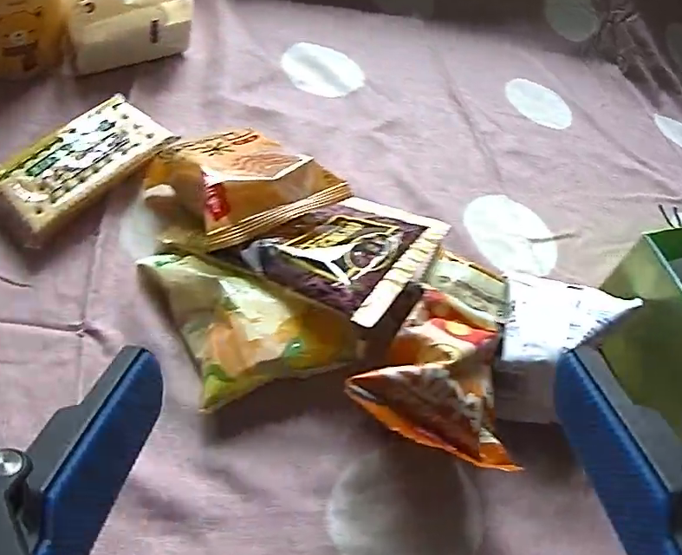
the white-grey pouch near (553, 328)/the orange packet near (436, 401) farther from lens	the white-grey pouch
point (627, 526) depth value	7.7 cm
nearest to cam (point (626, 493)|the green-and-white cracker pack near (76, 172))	point (626, 493)
